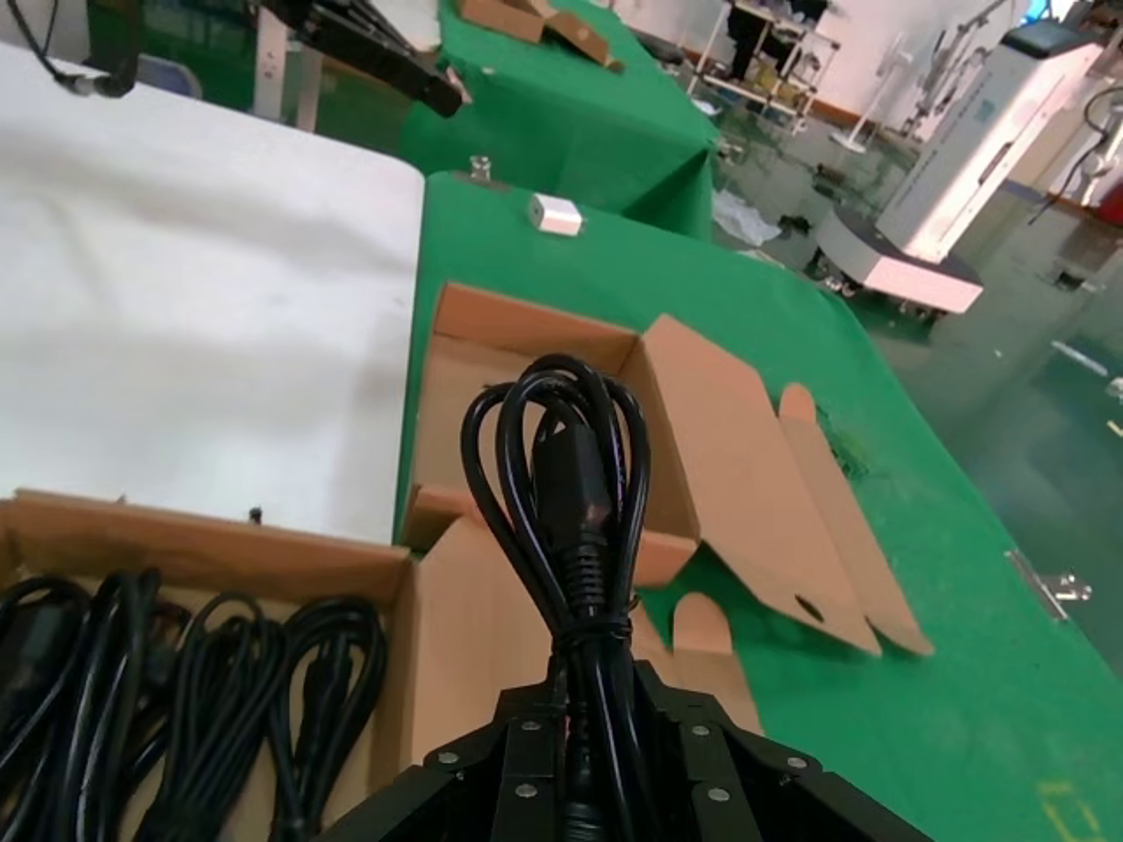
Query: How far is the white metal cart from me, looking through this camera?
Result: Approx. 223.5 inches.
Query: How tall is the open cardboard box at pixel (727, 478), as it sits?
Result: Approx. 2.1 inches.
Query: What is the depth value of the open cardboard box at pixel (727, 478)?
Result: Approx. 20.5 inches.
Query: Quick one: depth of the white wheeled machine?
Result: Approx. 100.8 inches.
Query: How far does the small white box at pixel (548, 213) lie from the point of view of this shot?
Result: Approx. 32.0 inches.
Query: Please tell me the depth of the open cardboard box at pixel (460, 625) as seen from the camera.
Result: Approx. 13.5 inches.
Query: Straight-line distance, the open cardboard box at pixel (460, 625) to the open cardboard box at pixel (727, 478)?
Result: Approx. 10.1 inches.
